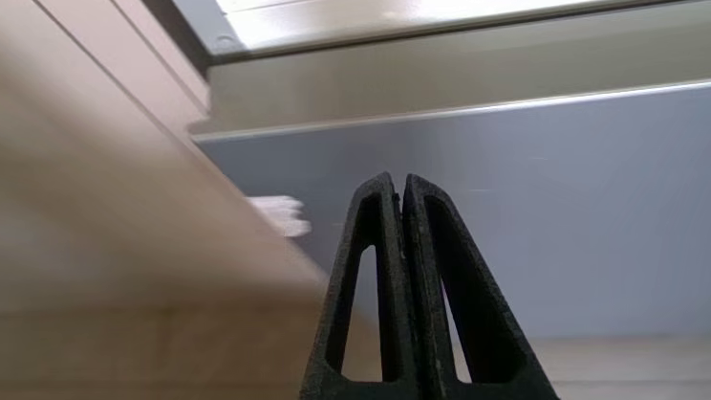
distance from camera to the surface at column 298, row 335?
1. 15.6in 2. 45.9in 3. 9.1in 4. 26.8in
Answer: 2. 45.9in
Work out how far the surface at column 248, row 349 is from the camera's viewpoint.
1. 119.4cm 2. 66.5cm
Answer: 1. 119.4cm
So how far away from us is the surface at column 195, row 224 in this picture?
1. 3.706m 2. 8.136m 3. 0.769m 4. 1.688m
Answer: 3. 0.769m
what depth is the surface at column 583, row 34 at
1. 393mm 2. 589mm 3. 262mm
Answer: 1. 393mm
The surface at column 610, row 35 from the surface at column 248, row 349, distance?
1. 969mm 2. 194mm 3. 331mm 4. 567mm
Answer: 1. 969mm
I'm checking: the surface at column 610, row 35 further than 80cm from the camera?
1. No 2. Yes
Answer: 1. No
